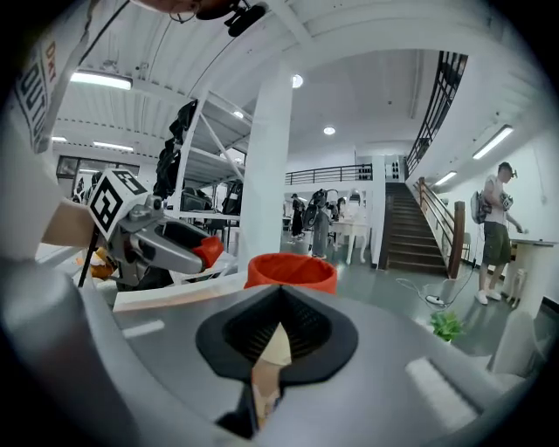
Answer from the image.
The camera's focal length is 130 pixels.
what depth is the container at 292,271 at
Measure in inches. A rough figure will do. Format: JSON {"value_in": 13}
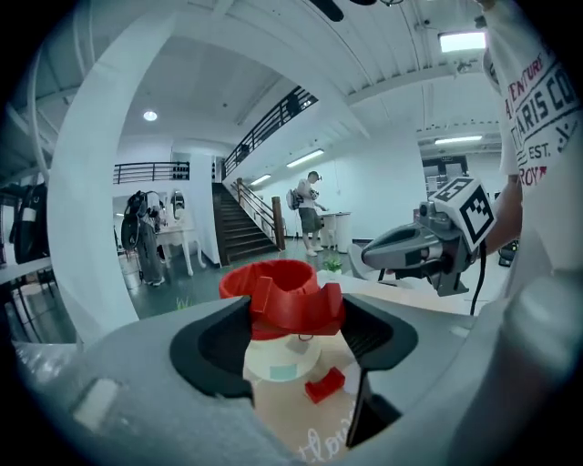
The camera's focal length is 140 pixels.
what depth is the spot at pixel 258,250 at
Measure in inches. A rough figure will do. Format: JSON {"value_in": 119}
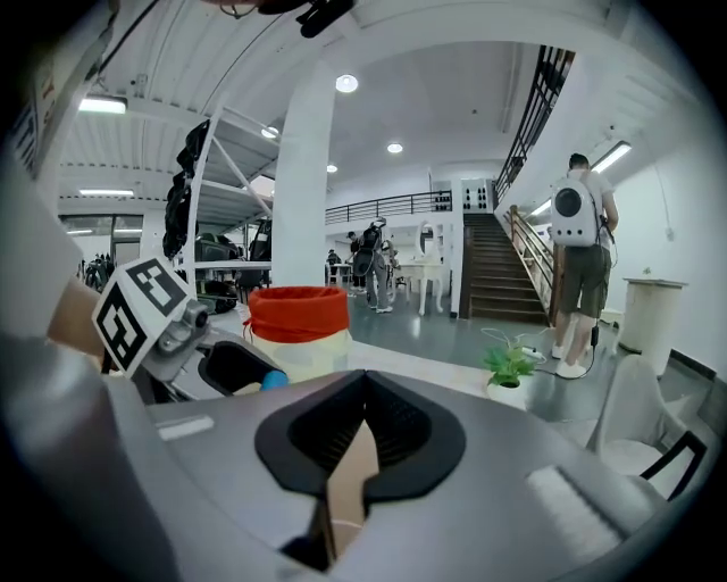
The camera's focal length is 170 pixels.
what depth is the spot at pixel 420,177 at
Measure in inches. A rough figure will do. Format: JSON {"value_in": 233}
